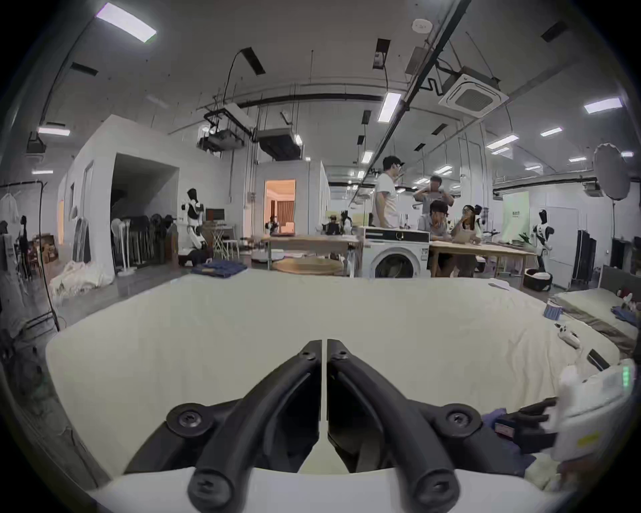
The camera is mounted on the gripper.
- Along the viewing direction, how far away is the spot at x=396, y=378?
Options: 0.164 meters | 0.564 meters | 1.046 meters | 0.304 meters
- 0.304 meters
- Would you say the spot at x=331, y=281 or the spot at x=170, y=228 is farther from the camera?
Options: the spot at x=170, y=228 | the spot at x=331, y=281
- the spot at x=170, y=228
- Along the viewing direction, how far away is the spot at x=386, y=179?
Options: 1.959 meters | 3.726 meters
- 1.959 meters
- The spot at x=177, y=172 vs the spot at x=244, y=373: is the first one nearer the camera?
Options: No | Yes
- No
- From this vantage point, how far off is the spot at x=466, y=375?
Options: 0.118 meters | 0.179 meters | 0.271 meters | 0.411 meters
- 0.271 meters
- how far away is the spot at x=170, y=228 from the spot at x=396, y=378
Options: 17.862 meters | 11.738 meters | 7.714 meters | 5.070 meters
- 5.070 meters
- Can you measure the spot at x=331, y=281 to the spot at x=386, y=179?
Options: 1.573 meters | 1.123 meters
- 1.573 meters
